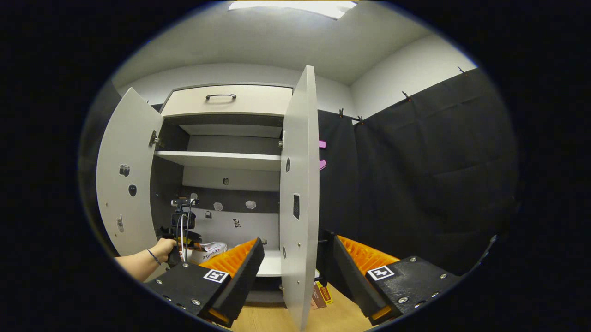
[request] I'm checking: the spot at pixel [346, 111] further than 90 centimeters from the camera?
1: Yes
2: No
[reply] 1
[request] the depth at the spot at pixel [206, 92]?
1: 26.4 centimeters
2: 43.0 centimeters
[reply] 2
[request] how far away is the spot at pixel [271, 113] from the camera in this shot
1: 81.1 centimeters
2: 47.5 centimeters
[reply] 2
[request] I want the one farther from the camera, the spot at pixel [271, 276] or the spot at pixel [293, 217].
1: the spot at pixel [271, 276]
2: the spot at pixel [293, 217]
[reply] 1
